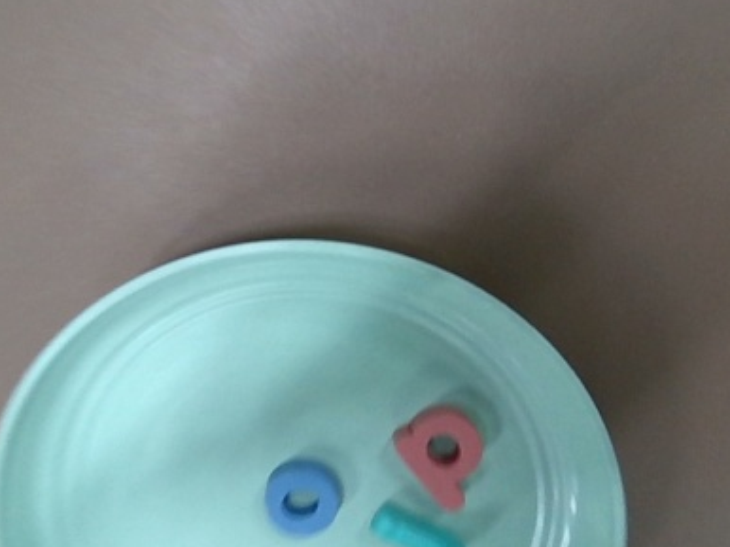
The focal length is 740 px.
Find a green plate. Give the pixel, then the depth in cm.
<137, 423>, 23.1 cm
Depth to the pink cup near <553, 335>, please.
The camera can't see the pink cup from here.
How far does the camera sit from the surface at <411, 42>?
The depth of the surface at <411, 42> is 21.7 cm.
